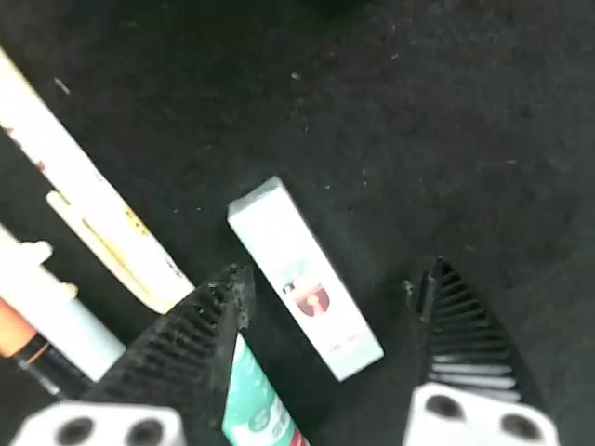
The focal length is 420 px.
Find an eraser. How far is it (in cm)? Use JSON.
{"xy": [302, 280], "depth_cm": 11.9}
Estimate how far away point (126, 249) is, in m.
0.115
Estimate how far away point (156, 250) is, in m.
0.118
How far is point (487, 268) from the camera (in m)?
0.140
